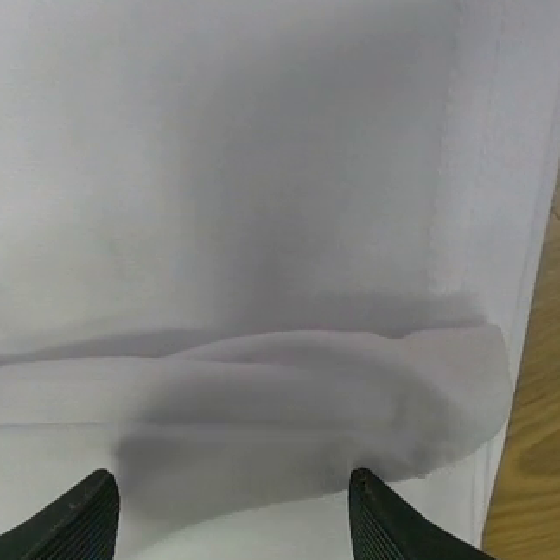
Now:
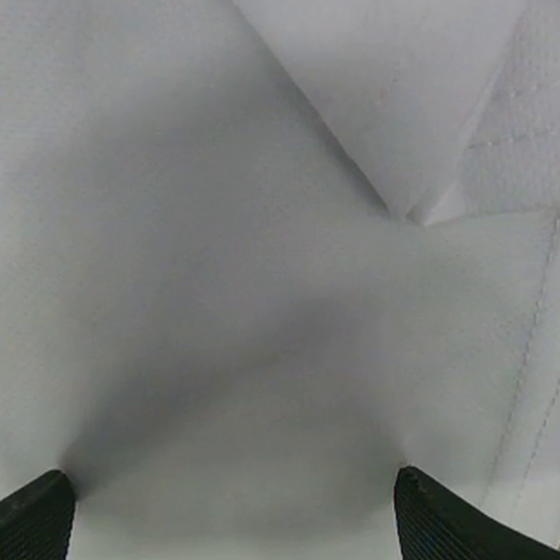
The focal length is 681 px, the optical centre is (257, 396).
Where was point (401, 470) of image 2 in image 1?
on the gripper
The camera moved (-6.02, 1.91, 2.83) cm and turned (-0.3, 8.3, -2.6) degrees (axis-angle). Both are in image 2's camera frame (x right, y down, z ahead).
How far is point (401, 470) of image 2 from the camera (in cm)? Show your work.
Match in image 1: it moves with the camera, so can't triangulate
Estimated depth ≈ 14.8 cm
